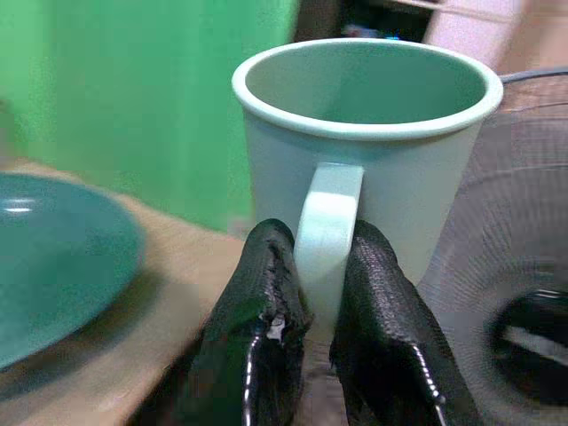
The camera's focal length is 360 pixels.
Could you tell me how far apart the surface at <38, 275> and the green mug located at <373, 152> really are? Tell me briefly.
They're about 26.8cm apart.
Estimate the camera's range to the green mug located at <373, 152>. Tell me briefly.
It's about 8.4cm away.
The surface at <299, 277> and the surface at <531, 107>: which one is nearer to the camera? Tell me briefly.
I'd say the surface at <299, 277>.
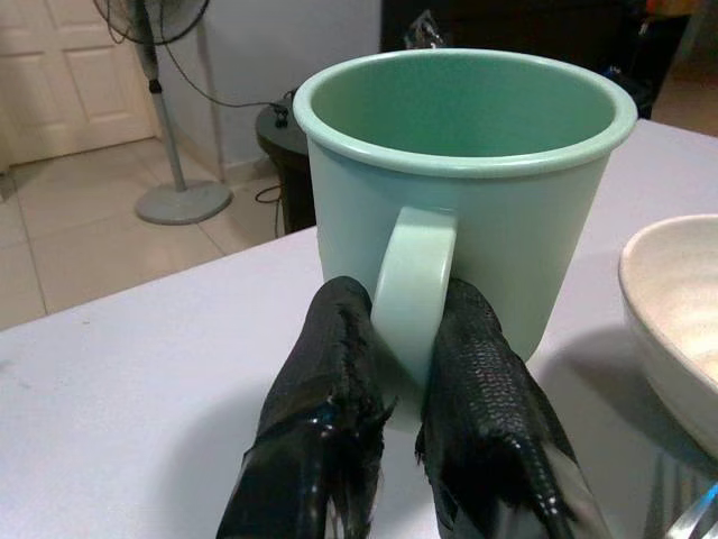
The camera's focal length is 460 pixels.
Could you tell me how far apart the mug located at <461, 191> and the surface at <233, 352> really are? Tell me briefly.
They're about 17.6cm apart.
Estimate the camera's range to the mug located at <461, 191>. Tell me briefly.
It's about 8.1cm away.
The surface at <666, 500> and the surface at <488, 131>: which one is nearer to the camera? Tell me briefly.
I'd say the surface at <488, 131>.
